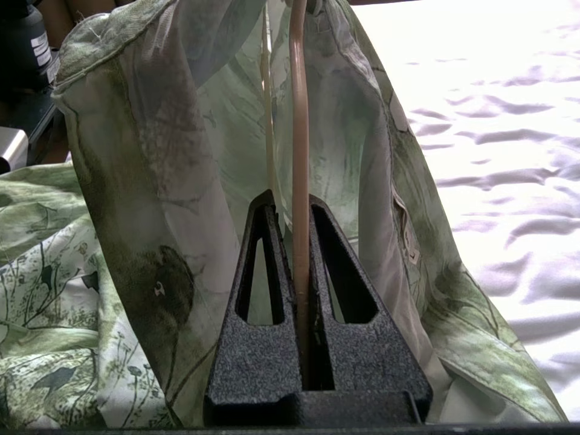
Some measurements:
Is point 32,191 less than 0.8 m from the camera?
yes
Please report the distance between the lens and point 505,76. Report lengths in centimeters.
53.4 cm
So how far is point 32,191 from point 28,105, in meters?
0.220 m
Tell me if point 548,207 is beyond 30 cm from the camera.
yes
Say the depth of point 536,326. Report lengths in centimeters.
28.3 cm
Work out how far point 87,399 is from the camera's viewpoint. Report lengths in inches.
7.6 in
